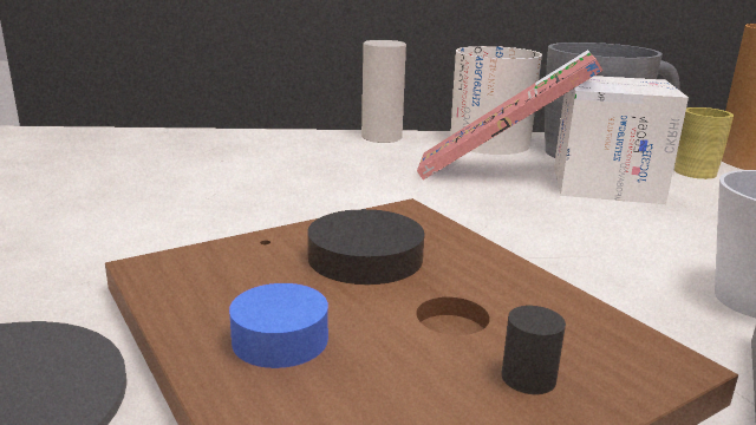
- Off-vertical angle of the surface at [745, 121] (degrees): 0
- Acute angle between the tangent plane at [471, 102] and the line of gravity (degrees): 0
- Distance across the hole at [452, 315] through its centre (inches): 1
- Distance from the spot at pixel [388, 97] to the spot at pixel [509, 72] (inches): 4
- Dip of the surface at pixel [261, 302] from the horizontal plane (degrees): 0
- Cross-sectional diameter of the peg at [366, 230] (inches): 2
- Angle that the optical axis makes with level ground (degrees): 22
